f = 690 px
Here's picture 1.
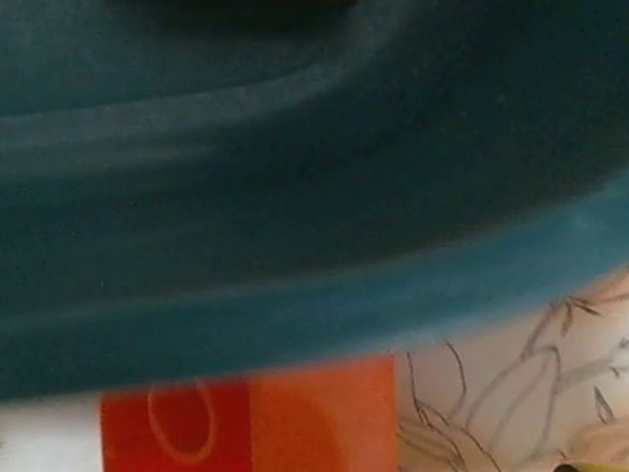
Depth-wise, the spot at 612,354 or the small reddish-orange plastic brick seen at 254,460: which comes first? The small reddish-orange plastic brick seen at 254,460.
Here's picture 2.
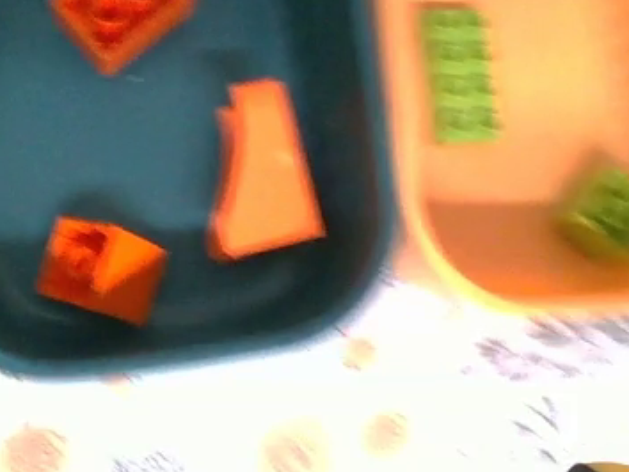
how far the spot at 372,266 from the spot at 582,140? 16.4 cm.
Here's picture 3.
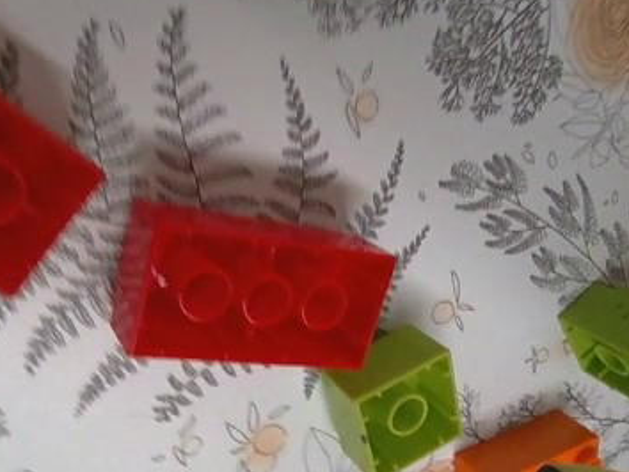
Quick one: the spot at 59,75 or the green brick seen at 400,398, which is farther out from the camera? The green brick seen at 400,398.
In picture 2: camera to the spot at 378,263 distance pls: 24.4 cm.
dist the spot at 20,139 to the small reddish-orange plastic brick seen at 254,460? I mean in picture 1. 5.6 cm.
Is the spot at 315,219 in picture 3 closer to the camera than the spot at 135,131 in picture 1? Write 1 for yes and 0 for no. 0
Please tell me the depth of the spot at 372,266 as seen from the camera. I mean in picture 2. 24.4 cm.
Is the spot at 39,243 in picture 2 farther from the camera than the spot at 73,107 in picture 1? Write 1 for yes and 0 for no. 1
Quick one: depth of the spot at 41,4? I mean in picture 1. 9.7 cm.
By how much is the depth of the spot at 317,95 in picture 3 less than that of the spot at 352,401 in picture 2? 12.6 cm.
